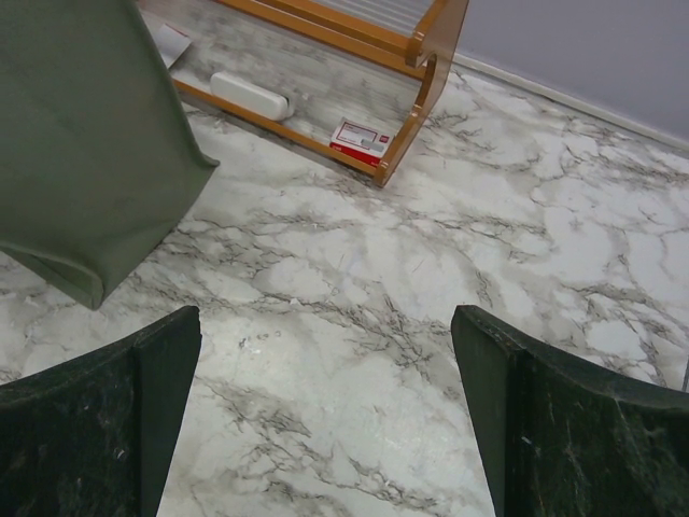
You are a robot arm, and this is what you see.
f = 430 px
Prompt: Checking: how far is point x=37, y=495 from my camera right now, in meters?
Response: 0.070 meters.

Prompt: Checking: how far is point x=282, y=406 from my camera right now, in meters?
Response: 0.397 meters.

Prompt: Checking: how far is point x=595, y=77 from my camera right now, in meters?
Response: 0.537 meters.

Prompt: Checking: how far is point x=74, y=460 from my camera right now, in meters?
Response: 0.078 meters.

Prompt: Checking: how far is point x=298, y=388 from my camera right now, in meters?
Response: 0.404 meters.

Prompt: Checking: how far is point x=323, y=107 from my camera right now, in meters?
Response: 0.549 meters.

